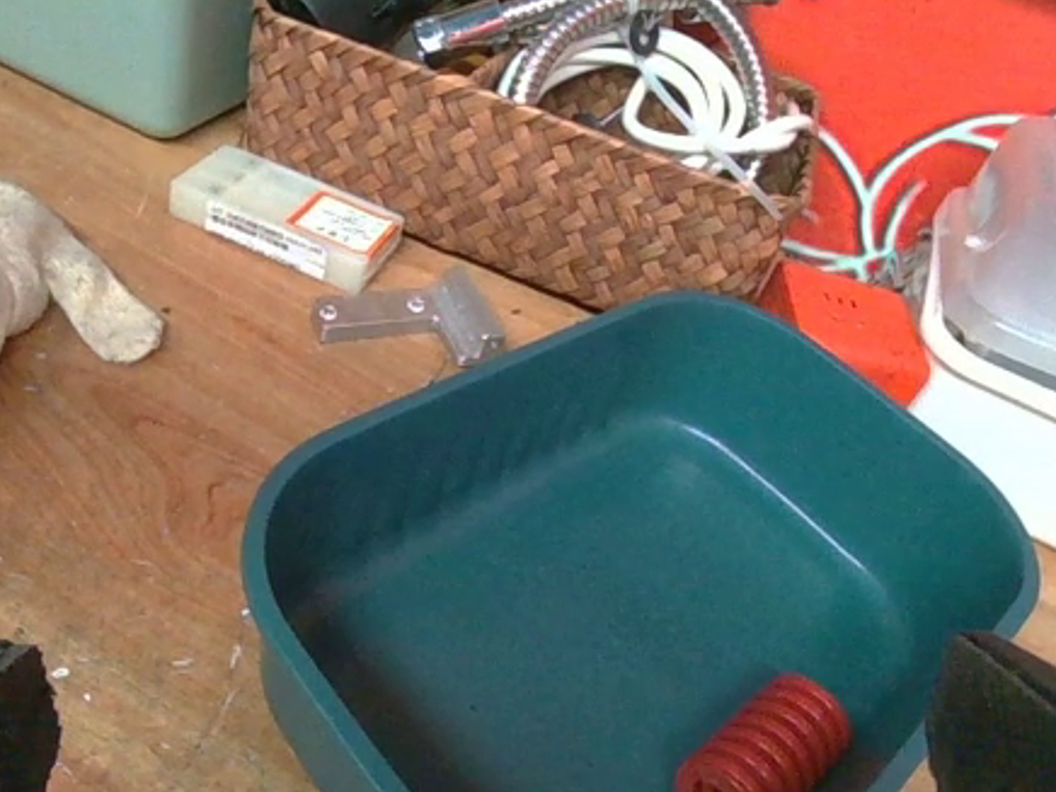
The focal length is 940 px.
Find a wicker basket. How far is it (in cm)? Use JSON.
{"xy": [529, 192], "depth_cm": 41.9}
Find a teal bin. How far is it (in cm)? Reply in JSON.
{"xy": [529, 577], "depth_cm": 32.5}
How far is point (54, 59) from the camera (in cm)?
45.9
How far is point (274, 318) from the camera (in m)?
0.397
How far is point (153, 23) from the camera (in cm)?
41.7
